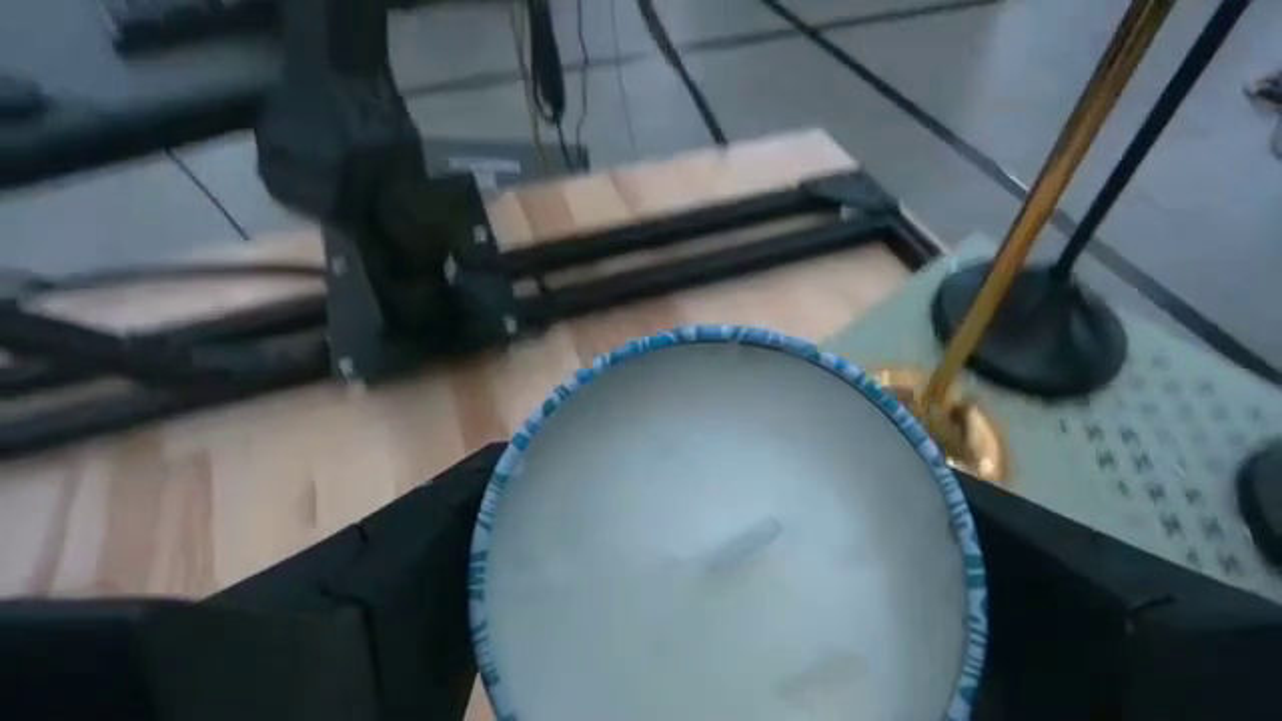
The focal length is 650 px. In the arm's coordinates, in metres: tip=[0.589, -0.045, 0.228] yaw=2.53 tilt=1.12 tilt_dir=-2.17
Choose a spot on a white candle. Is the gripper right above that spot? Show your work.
White candle: pixel (726, 531)
Spot straight below the gripper: (704, 472)
Gap right in the picture ≈ 0.002 m
Gap up in the picture ≈ -0.020 m
Picture right, in the arm's axes = (cos(yaw), sin(yaw)) = (cos(2.53), sin(2.53)) = (-0.819, 0.574)
Picture up, in the arm's axes = (-sin(yaw), cos(yaw)) = (-0.574, -0.819)
Move = gap right × picture right + gap up × picture up = 0.002 × (-0.819, 0.574) + (-0.020) × (-0.574, -0.819) = (0.010, 0.018) m
Goal = tip + move = (0.589, -0.045) + (0.010, 0.018) = (0.599, -0.027) m
Length of the move = √(0.010² + 0.018²) = 0.021 m
Lined up (within 0.02 m)? 0.021 ≥ 0.02, so no
